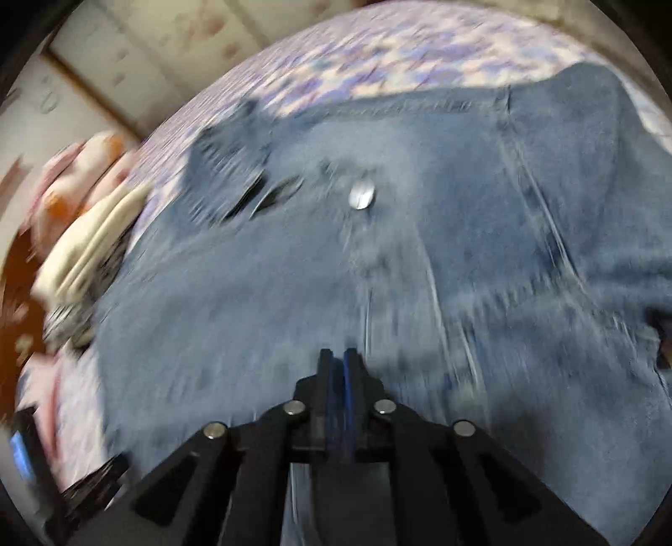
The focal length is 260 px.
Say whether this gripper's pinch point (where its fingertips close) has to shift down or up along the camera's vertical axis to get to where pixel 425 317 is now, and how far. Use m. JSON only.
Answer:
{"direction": "up", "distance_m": 0.023}

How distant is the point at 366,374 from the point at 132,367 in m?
0.245

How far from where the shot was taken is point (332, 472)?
0.098m

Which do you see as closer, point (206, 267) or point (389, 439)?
point (389, 439)

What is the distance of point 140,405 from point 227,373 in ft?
0.437

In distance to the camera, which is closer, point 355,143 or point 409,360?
point 409,360

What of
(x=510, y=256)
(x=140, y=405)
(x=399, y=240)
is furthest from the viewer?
(x=140, y=405)

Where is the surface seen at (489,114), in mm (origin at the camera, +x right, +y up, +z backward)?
(118, 135, -138)

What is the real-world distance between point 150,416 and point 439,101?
372mm

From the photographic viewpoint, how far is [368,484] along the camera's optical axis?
0.090m

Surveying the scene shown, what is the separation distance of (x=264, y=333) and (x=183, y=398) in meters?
0.089

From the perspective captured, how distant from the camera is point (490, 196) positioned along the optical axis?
4.63 inches

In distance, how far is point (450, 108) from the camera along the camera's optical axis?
156 mm

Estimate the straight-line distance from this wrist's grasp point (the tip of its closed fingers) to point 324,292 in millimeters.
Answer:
38

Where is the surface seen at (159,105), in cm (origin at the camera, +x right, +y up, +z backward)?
(-144.8, 149.9, -129.7)

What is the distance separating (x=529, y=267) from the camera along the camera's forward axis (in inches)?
3.77

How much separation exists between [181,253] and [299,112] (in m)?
0.196

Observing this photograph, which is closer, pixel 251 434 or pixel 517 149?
pixel 251 434

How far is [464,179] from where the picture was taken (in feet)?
0.426

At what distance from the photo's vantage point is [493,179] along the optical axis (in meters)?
0.120

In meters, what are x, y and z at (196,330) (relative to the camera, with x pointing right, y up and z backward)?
(-0.105, -0.031, -0.170)

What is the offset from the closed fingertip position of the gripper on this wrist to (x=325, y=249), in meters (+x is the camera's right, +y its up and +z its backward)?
(-0.008, 0.060, -0.022)

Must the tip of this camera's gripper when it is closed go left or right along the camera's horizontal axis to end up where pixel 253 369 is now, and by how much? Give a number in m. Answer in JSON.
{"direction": "left", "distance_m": 0.049}

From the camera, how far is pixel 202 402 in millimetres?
144

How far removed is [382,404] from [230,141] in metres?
0.309

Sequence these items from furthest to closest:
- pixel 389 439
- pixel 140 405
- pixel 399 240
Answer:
pixel 140 405, pixel 399 240, pixel 389 439

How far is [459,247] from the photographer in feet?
0.388
